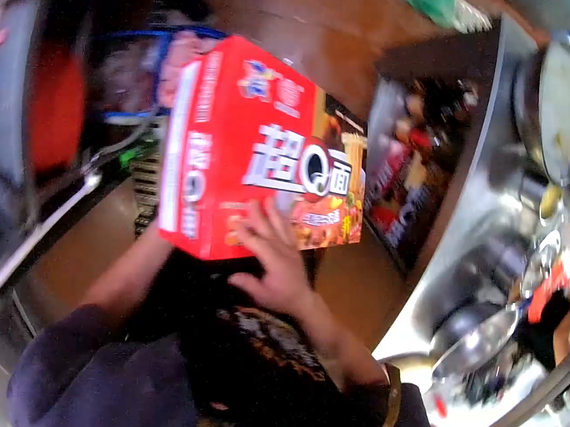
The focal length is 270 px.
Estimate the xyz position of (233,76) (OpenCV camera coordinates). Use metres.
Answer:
(-0.068, -0.177, 0.311)

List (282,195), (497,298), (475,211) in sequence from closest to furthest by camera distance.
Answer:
(282,195), (475,211), (497,298)

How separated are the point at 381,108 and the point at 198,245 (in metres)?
0.898

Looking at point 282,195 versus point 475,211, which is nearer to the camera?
point 282,195

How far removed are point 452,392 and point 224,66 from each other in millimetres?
2408

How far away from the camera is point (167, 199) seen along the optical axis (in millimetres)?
363

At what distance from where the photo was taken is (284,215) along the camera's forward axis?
0.391 m

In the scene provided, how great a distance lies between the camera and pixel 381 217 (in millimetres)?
982

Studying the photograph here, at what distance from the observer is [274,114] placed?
14.33 inches

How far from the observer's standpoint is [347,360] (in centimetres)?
37.2

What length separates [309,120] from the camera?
0.427m

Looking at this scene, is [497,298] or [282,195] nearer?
[282,195]

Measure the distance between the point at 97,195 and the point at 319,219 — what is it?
0.910 meters

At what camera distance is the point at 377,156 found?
3.226ft

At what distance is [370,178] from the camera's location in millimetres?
1021

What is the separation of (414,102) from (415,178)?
0.285m

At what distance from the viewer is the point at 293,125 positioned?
398 millimetres

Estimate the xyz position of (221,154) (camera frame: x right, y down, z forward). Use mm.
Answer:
(-77, -70, 313)

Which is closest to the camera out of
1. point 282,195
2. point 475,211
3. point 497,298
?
point 282,195

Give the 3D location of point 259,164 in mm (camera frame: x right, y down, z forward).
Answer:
(-34, -65, 353)

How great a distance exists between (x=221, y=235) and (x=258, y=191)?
3.08 inches

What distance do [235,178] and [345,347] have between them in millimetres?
306
